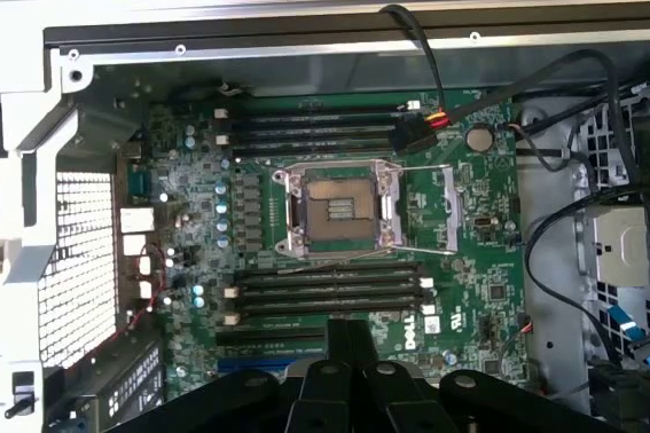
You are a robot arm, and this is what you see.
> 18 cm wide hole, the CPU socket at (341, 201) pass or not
yes
